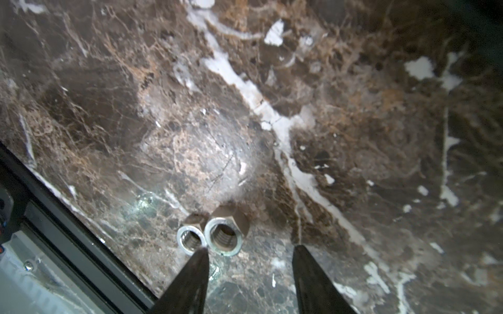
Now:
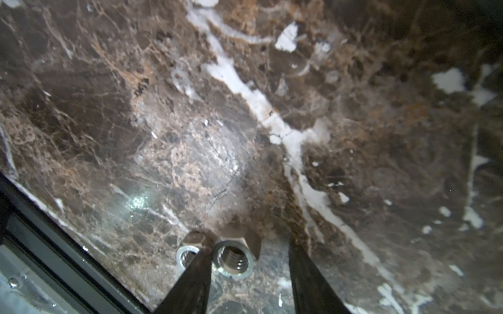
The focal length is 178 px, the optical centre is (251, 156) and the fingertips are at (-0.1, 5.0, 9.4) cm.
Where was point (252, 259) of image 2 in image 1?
[240, 237]
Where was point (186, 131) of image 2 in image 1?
[186, 120]
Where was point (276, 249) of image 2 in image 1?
[269, 230]
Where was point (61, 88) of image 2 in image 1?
[77, 83]
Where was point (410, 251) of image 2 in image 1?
[393, 229]
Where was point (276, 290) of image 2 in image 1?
[269, 270]
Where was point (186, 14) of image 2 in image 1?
[187, 15]
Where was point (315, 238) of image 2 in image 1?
[304, 218]
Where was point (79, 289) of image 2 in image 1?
[88, 272]
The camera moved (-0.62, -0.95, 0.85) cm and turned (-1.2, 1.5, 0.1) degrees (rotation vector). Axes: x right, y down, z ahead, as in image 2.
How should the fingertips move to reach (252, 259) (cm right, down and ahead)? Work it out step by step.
Match in image 1: (240, 237)
Lens distortion: small
With the camera's turn undone = (240, 237) rotated by (1.2, -1.5, -0.1) degrees = (236, 233)
Disparity in y = 233 - 259 = -26 px
Pixels from centre = 233 - 156 = 77 px
Depth = (focal length * move down - pixels from centre * move ahead) / disparity = (178 * (-0.95) - 77 * 0.85) / (-26) = (-169.1 - 65.45) / (-26) = -234.55 / (-26) = 9.0 cm
Right of the camera: about 0.0 cm
Down from the camera: about 4.9 cm
From the fingertips = (right, down, depth) - fingertips = (0.0, 4.9, 9.0) - (-0.1, 5.0, 9.4) = (0.1, -0.1, -0.4) cm
Between the fingers? yes
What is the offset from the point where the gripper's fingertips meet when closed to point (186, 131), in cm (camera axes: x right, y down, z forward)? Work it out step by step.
Match in image 1: (186, 120)
Lens distortion: small
With the camera's turn undone = (186, 120) rotated by (1.2, -1.5, -0.1) degrees = (180, 116)
Disparity in y = 116 - 131 = -15 px
Pixels from centre = 116 - 156 = -40 px
Depth = (focal length * move down - pixels from centre * move ahead) / disparity = (178 * (-0.95) - (-40) * 0.85) / (-15) = (-169.1 - (-34)) / (-15) = -135.1 / (-15) = 9.0 cm
Right of the camera = (x - centre x) * depth / focal length = (186 - 251) * 9.0 / 178 = -3.3 cm
Down from the camera = (y - centre y) * depth / focal length = (131 - 156) * 9.0 / 178 = -1.3 cm
From the fingertips = (right, down, depth) - fingertips = (-3.3, -1.3, 9.0) - (-0.1, 5.0, 9.4) = (-3.2, -6.3, -0.4) cm
Between the fingers? no
